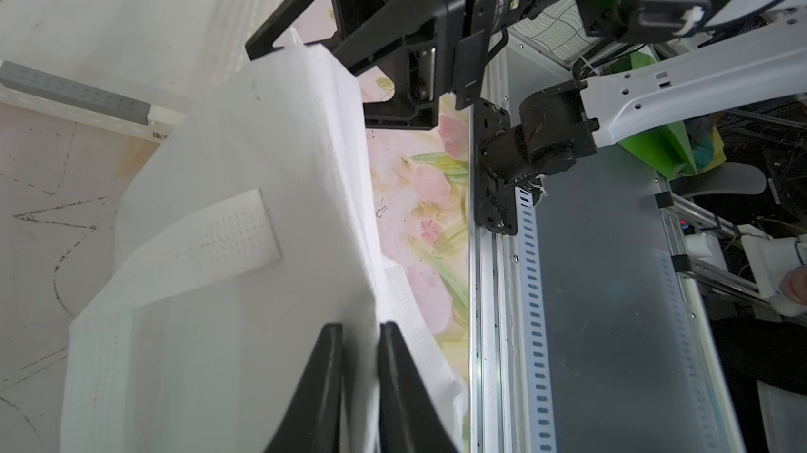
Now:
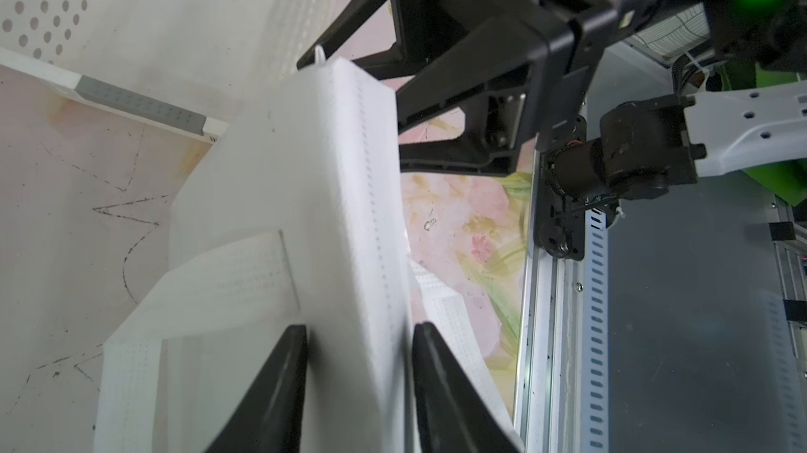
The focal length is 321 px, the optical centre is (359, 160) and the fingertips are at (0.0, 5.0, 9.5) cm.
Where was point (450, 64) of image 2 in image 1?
[375, 25]
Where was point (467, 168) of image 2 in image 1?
[398, 122]
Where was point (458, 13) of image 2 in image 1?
out of view
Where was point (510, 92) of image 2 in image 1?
[423, 46]
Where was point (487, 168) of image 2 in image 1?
[415, 121]
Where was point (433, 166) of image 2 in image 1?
[370, 120]
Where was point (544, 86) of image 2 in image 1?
[449, 41]
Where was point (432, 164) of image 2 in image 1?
[369, 119]
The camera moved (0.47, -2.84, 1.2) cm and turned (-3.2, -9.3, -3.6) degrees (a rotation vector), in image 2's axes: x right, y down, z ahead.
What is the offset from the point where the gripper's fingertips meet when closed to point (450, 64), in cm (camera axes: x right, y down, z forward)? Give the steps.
In image 1: (375, 25)
Lens distortion: small
Without the rotation = (375, 25) rotated by (3.2, 9.3, 3.6) degrees = (439, 3)
Shift in y = 3 - 64 = -61 px
Pixels from centre = 3 - 160 = -157 px
Depth = (focal length * move down - pixels from centre * move ahead) / shift = (321 * (-2.84) - (-157) * 1.2) / (-61) = (-911.64 - (-188.4)) / (-61) = -723.24 / (-61) = 11.9 cm
Right of the camera ~ 3.4 cm
Down from the camera ~ -3.3 cm
From the fingertips = (right, down, depth) - fingertips = (3.4, -3.3, 11.9) - (0.0, 5.0, 9.5) = (3.4, -8.3, 2.4) cm
Is that point where the fingertips would close? no
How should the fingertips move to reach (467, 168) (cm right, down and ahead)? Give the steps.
In image 1: (398, 122)
Lens distortion: small
Without the rotation = (398, 122) rotated by (3.2, 9.3, 3.6) degrees = (456, 106)
Shift in y = 106 - 168 = -62 px
Pixels from centre = 106 - 160 = -54 px
Depth = (focal length * move down - pixels from centre * move ahead) / shift = (321 * (-2.84) - (-54) * 1.2) / (-62) = (-911.64 - (-64.8)) / (-62) = -846.84 / (-62) = 13.7 cm
Right of the camera = (x - centre x) * depth / focal length = (467 - 359) * 13.7 / 321 = 4.6 cm
Down from the camera = (y - centre y) * depth / focal length = (168 - 160) * 13.7 / 321 = 0.3 cm
From the fingertips = (right, down, depth) - fingertips = (4.6, 0.3, 13.7) - (0.0, 5.0, 9.5) = (4.6, -4.7, 4.2) cm
Is that point where the fingertips would close? no
